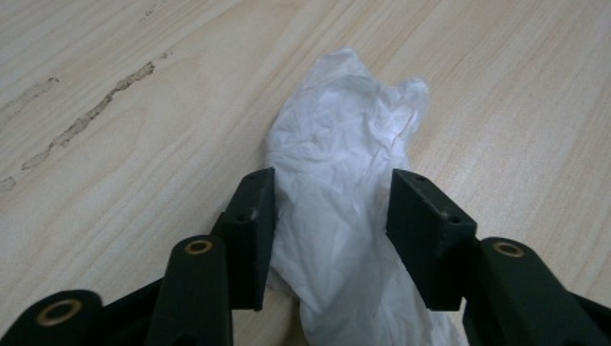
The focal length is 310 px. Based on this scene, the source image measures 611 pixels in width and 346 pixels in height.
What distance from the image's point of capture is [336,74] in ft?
0.344

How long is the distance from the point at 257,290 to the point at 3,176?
0.106 meters

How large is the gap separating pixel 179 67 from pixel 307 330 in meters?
0.111

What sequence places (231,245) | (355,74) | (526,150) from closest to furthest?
(231,245) → (355,74) → (526,150)

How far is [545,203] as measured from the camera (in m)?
0.119

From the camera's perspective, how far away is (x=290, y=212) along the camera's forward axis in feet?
0.299

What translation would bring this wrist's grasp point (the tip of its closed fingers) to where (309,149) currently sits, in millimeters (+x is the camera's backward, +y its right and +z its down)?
(19, -8, -15)

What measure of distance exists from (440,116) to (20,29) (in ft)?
0.588

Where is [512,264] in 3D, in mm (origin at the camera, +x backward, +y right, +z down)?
(-60, 40, 18)

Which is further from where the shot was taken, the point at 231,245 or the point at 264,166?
the point at 264,166

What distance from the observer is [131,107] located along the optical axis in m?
0.122

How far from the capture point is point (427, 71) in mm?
136

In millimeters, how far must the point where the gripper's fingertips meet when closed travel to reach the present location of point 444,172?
46

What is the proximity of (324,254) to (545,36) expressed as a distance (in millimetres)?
152

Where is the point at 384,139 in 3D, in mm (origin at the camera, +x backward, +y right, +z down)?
(-97, 24, -11)

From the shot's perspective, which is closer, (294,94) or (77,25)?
(294,94)

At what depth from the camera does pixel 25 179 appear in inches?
4.33

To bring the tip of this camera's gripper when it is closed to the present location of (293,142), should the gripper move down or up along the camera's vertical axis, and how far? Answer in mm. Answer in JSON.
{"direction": "up", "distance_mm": 17}

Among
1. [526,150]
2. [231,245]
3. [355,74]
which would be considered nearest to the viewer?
[231,245]

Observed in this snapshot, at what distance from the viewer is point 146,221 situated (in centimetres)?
10.8

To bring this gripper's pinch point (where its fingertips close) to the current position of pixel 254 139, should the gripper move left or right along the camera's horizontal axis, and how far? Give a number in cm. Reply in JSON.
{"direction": "left", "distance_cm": 2.9}

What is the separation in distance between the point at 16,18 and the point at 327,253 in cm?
16.3

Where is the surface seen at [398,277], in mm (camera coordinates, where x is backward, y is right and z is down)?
(-86, 26, 29)

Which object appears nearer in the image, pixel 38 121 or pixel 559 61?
pixel 38 121

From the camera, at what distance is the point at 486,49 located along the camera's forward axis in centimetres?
14.3

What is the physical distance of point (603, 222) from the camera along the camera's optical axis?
11.8 cm

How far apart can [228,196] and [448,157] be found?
8.6cm
